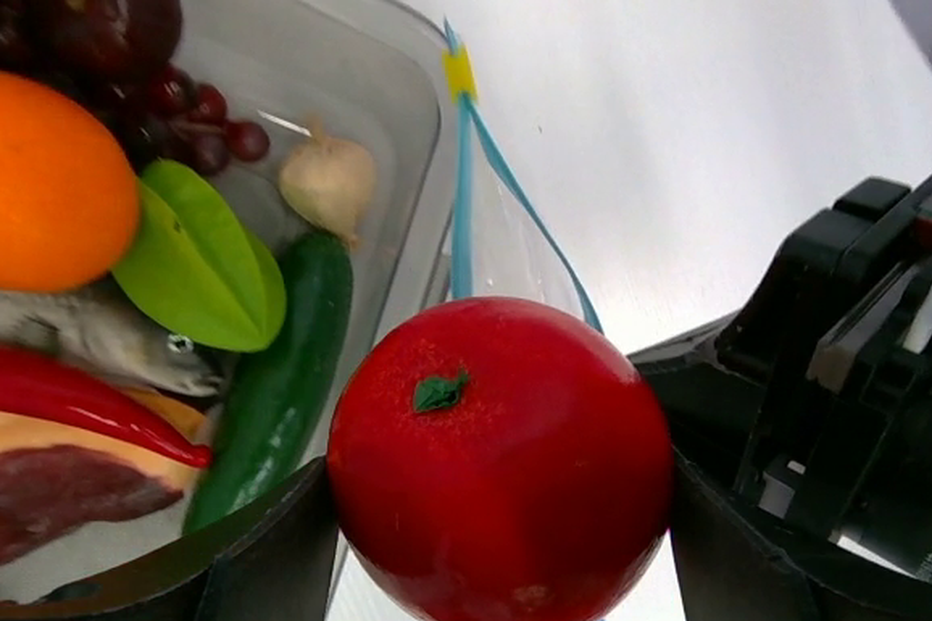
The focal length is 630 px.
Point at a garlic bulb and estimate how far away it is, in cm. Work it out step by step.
Position in the image: (331, 176)
Opposite edges: (288, 156), (370, 204)
Size in pixels = √((370 − 288)² + (204 − 156)²) = 95 px
Real size ≈ 4.2 cm
Distance = focal length × real size / size in pixels = 630 × 4.2 / 95 = 27.9 cm
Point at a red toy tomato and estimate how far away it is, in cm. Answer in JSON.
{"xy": [500, 468], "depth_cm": 11.3}
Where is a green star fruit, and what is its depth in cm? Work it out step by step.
Position in the image: (202, 266)
Opposite edges: (140, 212), (270, 342)
Size in pixels = √((270 − 140)² + (342 − 212)²) = 184 px
Real size ≈ 7.2 cm
Distance = focal length × real size / size in pixels = 630 × 7.2 / 184 = 24.7 cm
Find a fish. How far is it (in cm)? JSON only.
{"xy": [95, 341], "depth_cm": 26.4}
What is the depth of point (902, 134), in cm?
46.1
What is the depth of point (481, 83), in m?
0.354
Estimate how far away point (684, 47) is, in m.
0.394
